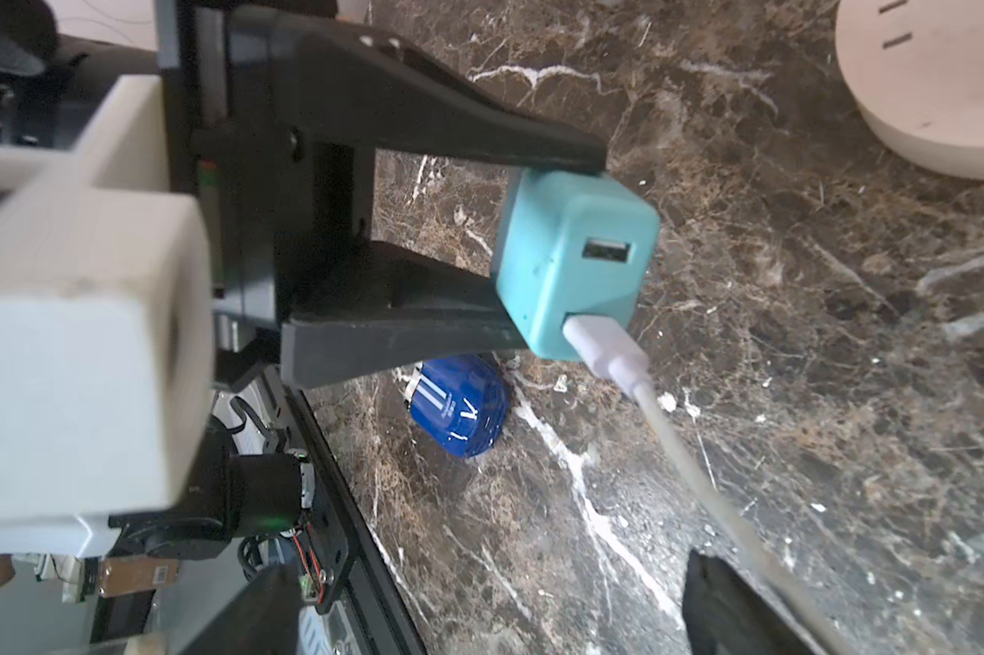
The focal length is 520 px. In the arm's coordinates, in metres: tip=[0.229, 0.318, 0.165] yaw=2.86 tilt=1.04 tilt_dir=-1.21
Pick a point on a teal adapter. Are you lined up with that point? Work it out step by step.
Teal adapter: pixel (580, 232)
Where the gripper would land if lowered straight down: (782, 531)
Offset right in the image ~ 0.013 m, ignoring height (the point only appears left of the landing spot because of the viewpoint)
Offset up in the image ~ 0.067 m
Image right, in the arm's axes = (cos(yaw), sin(yaw)) = (cos(2.86), sin(2.86)) = (-0.961, 0.278)
Image up, in the arm's axes = (-sin(yaw), cos(yaw)) = (-0.278, -0.961)
Move = offset right * image right + offset up * image up = 0.013 * (-0.961, 0.278) + 0.067 * (-0.278, -0.961) = (-0.031, -0.061) m
Goal = tip + move = (0.229, 0.318) + (-0.031, -0.061) = (0.198, 0.257) m
Distance to move = sqrt((-0.031)**2 + (-0.061)**2) = 0.068 m
Lined up (within 0.02 m)? 0.068 >= 0.02, so no
